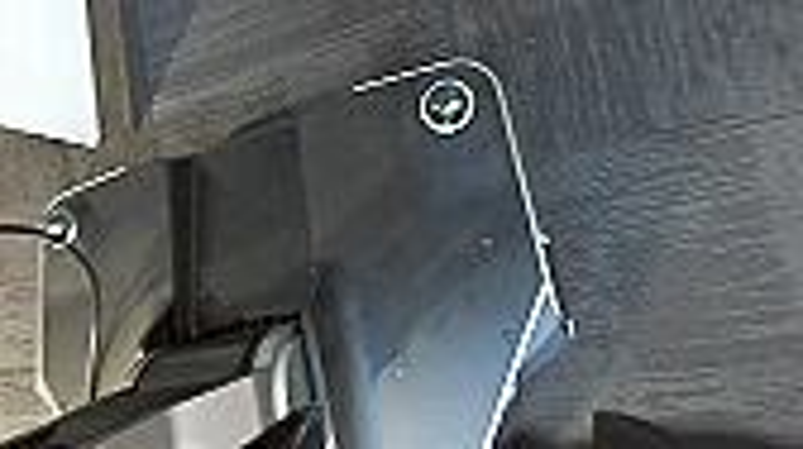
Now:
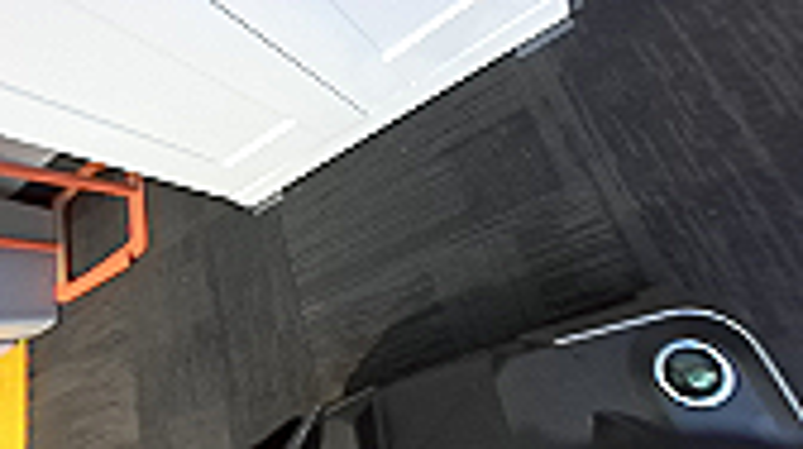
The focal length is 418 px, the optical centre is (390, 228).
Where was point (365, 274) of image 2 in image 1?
[221, 74]
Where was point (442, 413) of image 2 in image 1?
[255, 163]
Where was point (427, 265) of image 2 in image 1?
[283, 69]
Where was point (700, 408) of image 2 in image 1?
[446, 135]
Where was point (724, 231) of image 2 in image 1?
[535, 59]
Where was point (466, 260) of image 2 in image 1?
[320, 67]
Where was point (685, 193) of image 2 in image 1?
[516, 22]
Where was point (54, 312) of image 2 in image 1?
out of view
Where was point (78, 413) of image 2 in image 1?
out of view
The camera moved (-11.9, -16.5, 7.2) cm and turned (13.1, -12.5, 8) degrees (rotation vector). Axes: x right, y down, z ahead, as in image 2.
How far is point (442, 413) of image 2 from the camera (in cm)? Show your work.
Same point in image 1: (255, 163)
Lens distortion: small
With the camera's turn undone = (255, 163) rotated by (-13.1, 12.5, -8) degrees = (350, 272)
Shift in y = 272 - 413 = -141 px
Pixels from centre = 272 - 228 = 44 px
Depth = (focal length * move down - pixels from centre * move ahead) / shift = (418 * (-16.5) - 44 * 7.2) / (-141) = (-6897 - 316.8) / (-141) = -7213.8 / (-141) = 51.2 cm
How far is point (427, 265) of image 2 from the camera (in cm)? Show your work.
Same point in image 1: (283, 69)
Lens distortion: small
With the camera's turn undone = (283, 69) rotated by (-13.1, 12.5, -8) degrees = (367, 183)
Shift in y = 183 - 265 = -82 px
Pixels from centre = 183 - 228 = -45 px
Depth = (focal length * move down - pixels from centre * move ahead) / shift = (418 * (-16.5) - (-45) * 7.2) / (-82) = (-6897 - (-324)) / (-82) = -6573 / (-82) = 80.2 cm
